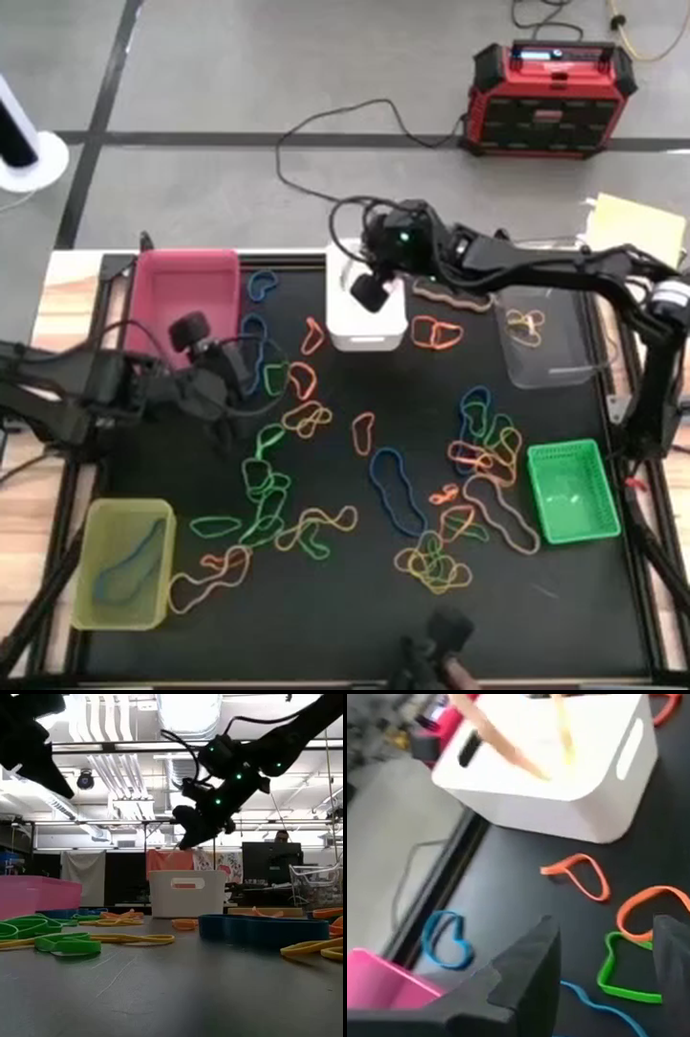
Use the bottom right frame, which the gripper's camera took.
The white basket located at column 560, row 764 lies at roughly 41.2 cm from the camera.
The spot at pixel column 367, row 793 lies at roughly 251.3 cm from the camera.
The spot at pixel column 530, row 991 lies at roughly 6.8 cm from the camera.
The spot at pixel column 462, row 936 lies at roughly 38.5 cm from the camera.
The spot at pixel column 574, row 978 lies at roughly 29.9 cm from the camera.
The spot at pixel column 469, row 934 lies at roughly 38.1 cm from the camera.
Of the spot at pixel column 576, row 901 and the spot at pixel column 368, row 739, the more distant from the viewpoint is the spot at pixel column 368, row 739.
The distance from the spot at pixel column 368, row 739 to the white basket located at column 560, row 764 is 283.1 cm.
